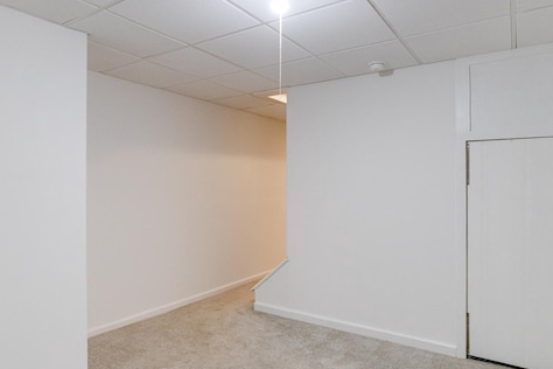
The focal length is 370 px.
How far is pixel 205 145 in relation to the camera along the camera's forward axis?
179 inches

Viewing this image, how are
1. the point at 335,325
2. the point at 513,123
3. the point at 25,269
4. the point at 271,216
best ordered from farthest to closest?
the point at 271,216 > the point at 335,325 > the point at 513,123 > the point at 25,269

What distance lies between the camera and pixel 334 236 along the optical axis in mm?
3635

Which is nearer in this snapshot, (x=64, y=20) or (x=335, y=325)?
(x=64, y=20)

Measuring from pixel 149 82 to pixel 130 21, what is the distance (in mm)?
1415

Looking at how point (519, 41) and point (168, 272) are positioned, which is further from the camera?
point (168, 272)

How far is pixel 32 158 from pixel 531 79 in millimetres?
3407

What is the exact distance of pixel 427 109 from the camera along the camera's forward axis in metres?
3.12

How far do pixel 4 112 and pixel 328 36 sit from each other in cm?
203

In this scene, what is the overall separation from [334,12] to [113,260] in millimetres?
2968

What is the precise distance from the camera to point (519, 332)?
106 inches

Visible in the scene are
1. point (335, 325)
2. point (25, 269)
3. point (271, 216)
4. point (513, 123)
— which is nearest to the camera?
point (25, 269)

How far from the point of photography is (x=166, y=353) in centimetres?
304

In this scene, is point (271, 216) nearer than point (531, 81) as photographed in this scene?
No

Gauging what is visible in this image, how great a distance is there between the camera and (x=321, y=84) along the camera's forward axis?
146 inches

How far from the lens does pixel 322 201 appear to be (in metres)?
3.72

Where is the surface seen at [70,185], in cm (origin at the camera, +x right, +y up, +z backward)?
(-134, 0, -248)

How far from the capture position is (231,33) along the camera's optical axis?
253cm

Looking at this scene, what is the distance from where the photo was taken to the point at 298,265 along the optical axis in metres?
3.88

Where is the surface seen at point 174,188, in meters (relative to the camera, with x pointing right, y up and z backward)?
(-1.13, -0.05, -4.20)

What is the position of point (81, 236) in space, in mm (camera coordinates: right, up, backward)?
(-1304, -348, -2545)

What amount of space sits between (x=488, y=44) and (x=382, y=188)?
4.56ft

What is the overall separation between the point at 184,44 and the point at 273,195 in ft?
10.4
